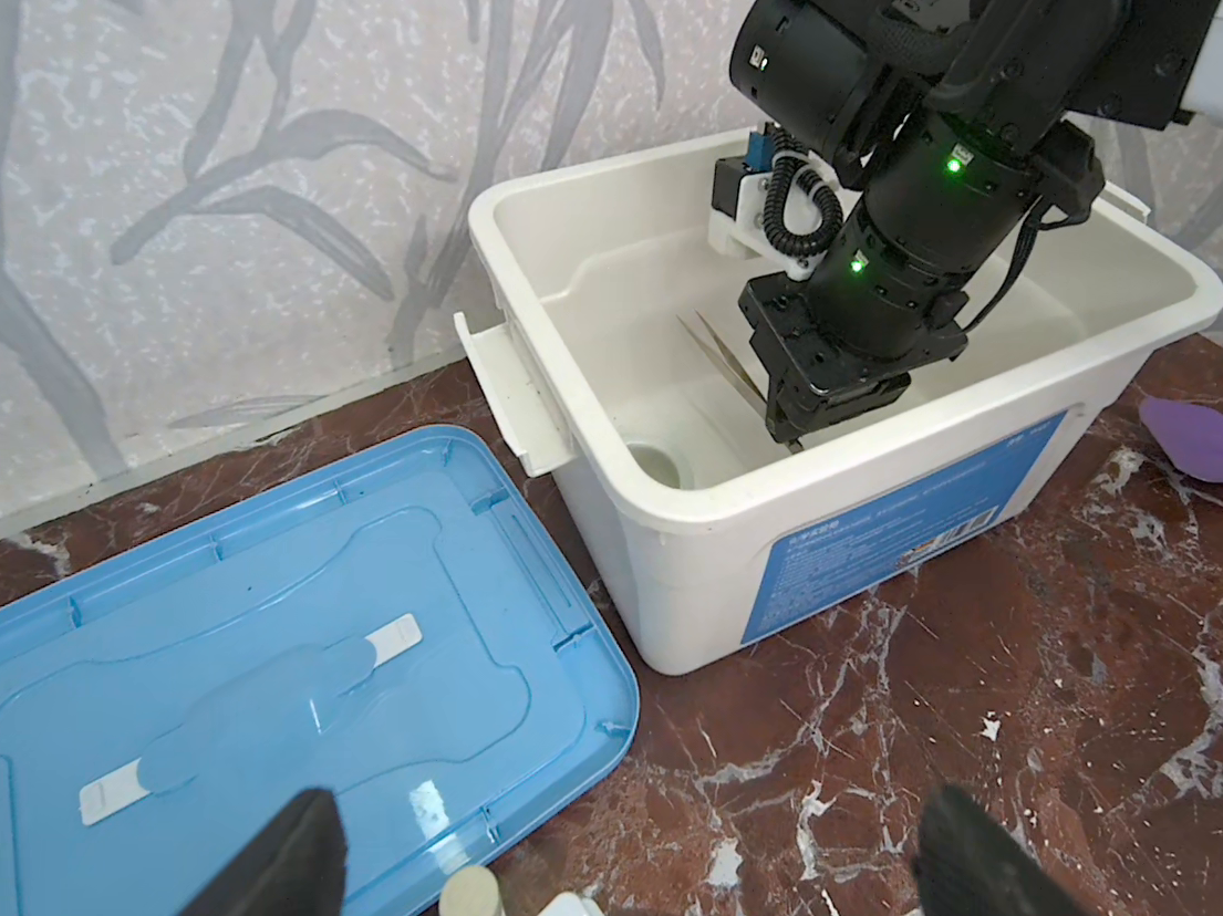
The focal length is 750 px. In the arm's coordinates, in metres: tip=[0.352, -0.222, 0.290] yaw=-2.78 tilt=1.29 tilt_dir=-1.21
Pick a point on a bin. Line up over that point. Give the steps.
Bin: at (676, 573)
Spot straight below the gripper: below the image
Gap right in the image ≈ 0.025 m
Gap up in the image ≈ 0.151 m
Image right, in the arm's axes = (cos(yaw), sin(yaw)) = (cos(-2.78), sin(-2.78)) = (-0.935, -0.354)
Image up, in the arm's axes = (-sin(yaw), cos(yaw)) = (0.354, -0.935)
Move = gap right × image right + gap up × image up = 0.025 × (-0.935, -0.354) + 0.151 × (0.354, -0.935) = (0.030, -0.150) m
Target = tip + move = (0.352, -0.222) + (0.030, -0.150) = (0.382, -0.372) m
Distance to move = √(0.030² + (-0.150)²) = 0.153 m
Lined up before moving (within 0.02 m)? 0.153 ≥ 0.02, so no
